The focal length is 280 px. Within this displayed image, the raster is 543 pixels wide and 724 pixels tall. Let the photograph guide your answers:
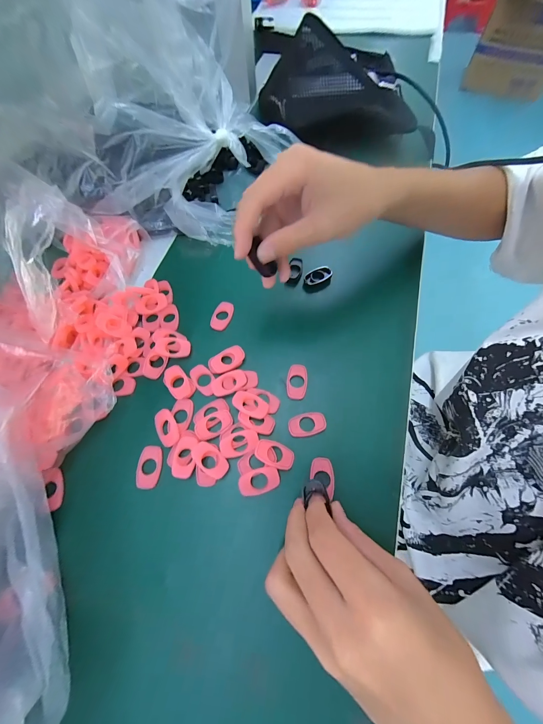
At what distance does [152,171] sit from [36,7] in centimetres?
17.9

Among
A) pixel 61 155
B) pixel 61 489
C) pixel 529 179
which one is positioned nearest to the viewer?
pixel 61 489

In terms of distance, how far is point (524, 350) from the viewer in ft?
0.74

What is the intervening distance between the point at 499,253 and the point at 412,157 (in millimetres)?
215

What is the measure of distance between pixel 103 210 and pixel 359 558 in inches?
15.61

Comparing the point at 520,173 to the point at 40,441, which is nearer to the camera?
the point at 40,441

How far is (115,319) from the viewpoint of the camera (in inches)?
10.80

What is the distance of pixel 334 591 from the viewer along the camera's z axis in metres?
0.14

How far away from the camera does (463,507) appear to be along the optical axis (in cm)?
29.0

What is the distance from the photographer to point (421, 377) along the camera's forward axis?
39.9 centimetres

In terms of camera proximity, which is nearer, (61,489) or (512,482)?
(61,489)

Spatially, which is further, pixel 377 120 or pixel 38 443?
pixel 377 120

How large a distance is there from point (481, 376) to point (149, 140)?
38.9 cm

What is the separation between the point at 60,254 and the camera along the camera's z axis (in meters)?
0.34

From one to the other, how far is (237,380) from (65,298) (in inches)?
8.01

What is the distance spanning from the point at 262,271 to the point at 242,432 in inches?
5.19

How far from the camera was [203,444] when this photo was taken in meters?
0.23

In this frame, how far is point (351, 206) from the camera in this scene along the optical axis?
0.20 m

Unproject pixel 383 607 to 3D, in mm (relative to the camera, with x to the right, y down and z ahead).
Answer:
(51, 112, 126)

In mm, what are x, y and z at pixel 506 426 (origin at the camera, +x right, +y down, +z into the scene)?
(213, 59, 251)

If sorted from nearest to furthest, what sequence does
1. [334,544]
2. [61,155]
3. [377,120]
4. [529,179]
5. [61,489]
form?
[334,544], [61,489], [529,179], [61,155], [377,120]

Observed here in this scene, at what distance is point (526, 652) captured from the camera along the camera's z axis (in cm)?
19.3

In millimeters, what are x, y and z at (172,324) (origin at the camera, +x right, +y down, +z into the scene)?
(-104, -39, 290)
